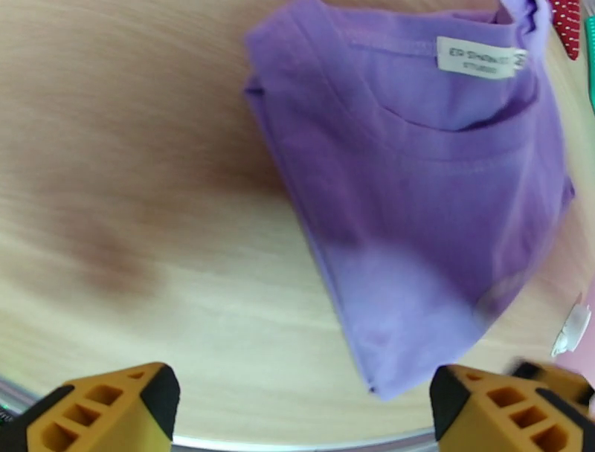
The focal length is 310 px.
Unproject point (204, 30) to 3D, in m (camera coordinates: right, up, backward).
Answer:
(-0.038, 0.079, -0.097)

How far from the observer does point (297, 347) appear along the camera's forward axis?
0.15 metres

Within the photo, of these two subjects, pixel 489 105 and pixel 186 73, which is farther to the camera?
pixel 489 105

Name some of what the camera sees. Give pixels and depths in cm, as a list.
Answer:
- lavender T-shirt (431, 193): 14.0 cm
- tabletop (149, 149): 10.4 cm

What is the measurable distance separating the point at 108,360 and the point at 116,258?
0.179ft

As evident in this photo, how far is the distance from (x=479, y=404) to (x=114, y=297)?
13.8cm

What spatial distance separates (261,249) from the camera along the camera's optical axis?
0.433 feet

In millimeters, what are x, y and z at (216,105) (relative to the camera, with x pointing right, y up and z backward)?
(-32, 48, -109)

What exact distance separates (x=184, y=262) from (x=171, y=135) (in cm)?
5.1

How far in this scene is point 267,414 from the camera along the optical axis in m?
0.16

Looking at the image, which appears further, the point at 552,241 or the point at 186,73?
the point at 552,241

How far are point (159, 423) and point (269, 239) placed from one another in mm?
86

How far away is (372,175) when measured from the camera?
12.9cm

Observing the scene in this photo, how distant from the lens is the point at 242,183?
0.398 feet

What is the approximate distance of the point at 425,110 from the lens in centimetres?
12.3

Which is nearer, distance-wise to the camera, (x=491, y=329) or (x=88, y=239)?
(x=88, y=239)

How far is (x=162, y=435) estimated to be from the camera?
0.07 m

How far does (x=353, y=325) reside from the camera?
15.8 cm
